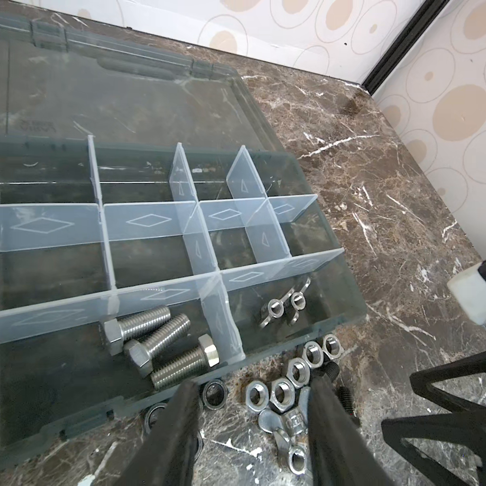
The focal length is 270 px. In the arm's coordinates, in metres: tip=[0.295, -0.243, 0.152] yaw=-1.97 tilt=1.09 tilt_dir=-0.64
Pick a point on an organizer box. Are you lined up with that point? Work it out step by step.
Organizer box: pixel (43, 379)
Going straight down, the gripper lands at: (169, 418)
Gap right in the picture ≈ -0.087 m
Gap up in the picture ≈ 0.021 m
Picture right, in the arm's axes = (cos(yaw), sin(yaw)) = (cos(-1.97), sin(-1.97)) = (-0.389, -0.921)
Picture up, in the arm's axes = (-sin(yaw), cos(yaw)) = (0.921, -0.389)
Move = gap right * picture right + gap up * picture up = -0.087 * (-0.389, -0.921) + 0.021 * (0.921, -0.389) = (0.053, 0.072) m
New position = tip + move = (0.295, -0.243) + (0.053, 0.072) = (0.348, -0.171) m
Length of the move = sqrt(0.053^2 + 0.072^2) = 0.089 m
Lined up (within 0.02 m)? 0.089 >= 0.02, so no
